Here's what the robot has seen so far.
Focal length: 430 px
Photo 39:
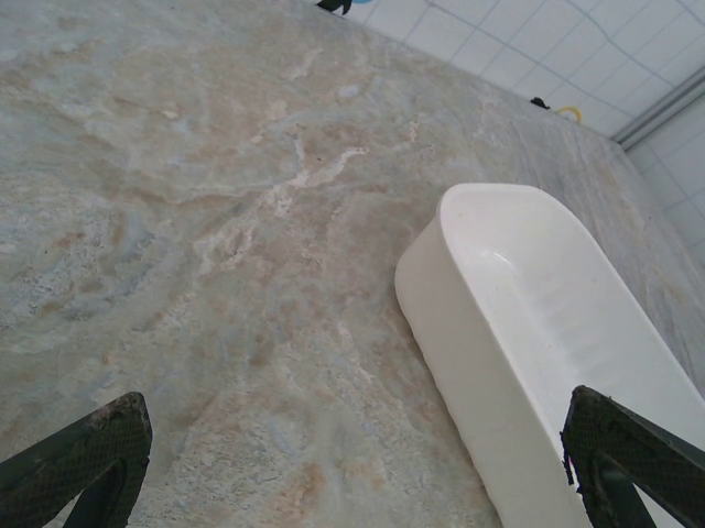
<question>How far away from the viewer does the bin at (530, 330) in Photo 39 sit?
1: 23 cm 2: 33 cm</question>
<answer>2</answer>
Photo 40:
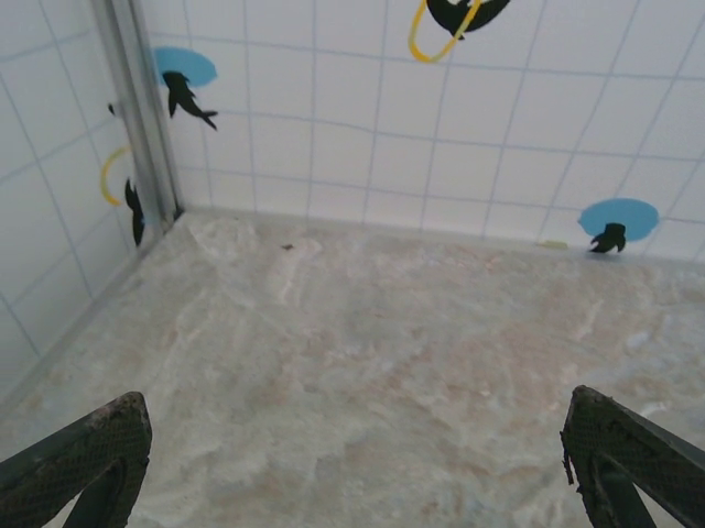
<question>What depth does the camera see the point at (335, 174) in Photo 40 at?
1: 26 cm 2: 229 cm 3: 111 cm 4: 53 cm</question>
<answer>4</answer>
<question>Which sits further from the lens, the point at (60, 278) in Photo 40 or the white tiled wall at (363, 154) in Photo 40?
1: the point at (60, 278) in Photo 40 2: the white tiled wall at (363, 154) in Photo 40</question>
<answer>2</answer>
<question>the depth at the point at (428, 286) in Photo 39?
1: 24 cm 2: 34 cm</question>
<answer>1</answer>
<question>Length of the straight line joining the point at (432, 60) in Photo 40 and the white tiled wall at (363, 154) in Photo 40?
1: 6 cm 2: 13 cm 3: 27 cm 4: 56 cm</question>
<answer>2</answer>
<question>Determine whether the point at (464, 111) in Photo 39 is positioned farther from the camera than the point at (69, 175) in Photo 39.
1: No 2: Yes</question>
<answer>2</answer>
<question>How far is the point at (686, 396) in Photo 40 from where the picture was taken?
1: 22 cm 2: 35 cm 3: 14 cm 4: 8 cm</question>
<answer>2</answer>
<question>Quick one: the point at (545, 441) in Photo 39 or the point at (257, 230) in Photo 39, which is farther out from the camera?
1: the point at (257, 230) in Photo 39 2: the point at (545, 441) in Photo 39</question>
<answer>1</answer>
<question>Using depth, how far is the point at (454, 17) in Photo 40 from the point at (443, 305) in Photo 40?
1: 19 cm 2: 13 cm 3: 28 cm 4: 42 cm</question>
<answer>3</answer>
